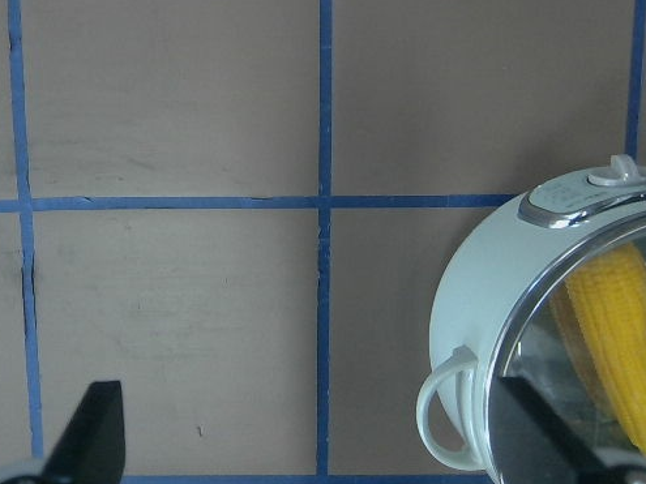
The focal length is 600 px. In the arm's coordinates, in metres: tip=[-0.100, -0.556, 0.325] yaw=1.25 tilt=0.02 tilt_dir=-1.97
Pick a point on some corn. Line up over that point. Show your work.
Corn: pixel (612, 296)
Going straight down, the gripper lands at: (279, 205)
Offset right in the picture ≈ 0.213 m
Offset up in the picture ≈ -0.046 m
Picture right, in the arm's axes = (cos(yaw), sin(yaw)) = (cos(1.25), sin(1.25)) = (0.315, 0.949)
Picture up, in the arm's axes = (-sin(yaw), cos(yaw)) = (-0.949, 0.315)
Move = offset right * picture right + offset up * picture up = 0.213 * (0.315, 0.949) + (-0.046) * (-0.949, 0.315) = (0.111, 0.188) m
Target = tip + move = (-0.100, -0.556) + (0.111, 0.188) = (0.011, -0.368) m
Length of the move = sqrt(0.111^2 + 0.188^2) = 0.218 m
Lined up before the move (within 0.02 m)? 0.218 >= 0.02, so no
